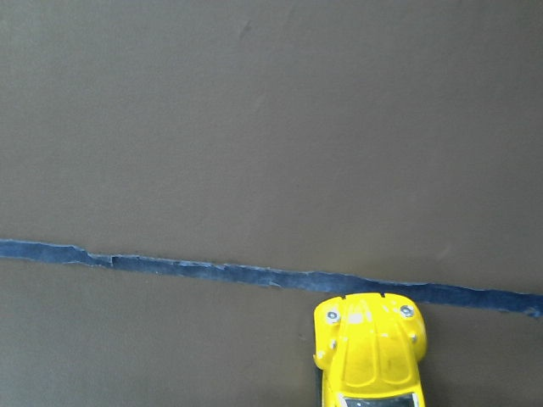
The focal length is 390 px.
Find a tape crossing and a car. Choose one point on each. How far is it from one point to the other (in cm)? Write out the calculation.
Tape crossing: at (427, 292), depth ~ 18.6 cm
Car: at (370, 334), depth ~ 15.9 cm
Gap in the image plane ~ 3.5 cm
Depth gap = 18.6 - 15.9 = 2.7 cm
Distance = sqrt(gap in the image plane**2 + depth gap**2) = sqrt(3.5**2 + 2.7**2) = 4.4 cm
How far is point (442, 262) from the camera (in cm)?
18.4
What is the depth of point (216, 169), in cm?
17.7
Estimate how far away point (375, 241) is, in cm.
18.2
